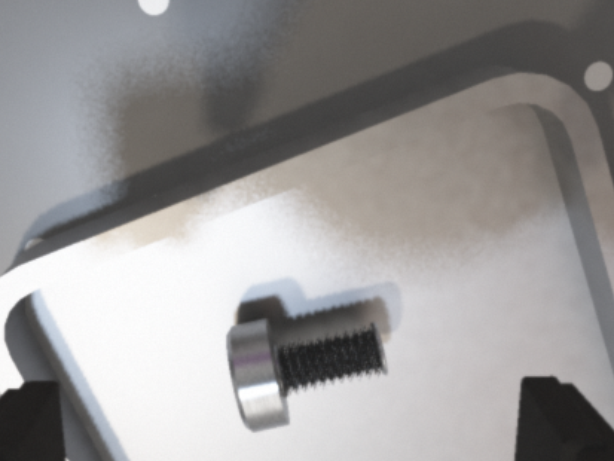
I'd like the distance from the camera to the bolt located at (286, 369). -> 0.213 m.
Need depth of point (538, 103) from the camera. -> 0.199 m.
Does point (412, 43) fall at a range of less than 0.11 m from the camera? Return a boolean. -> False
Find the depth of point (601, 156). -> 0.204 m.
Point (241, 155) is less than 0.4 m from camera, true? Return a boolean. -> True
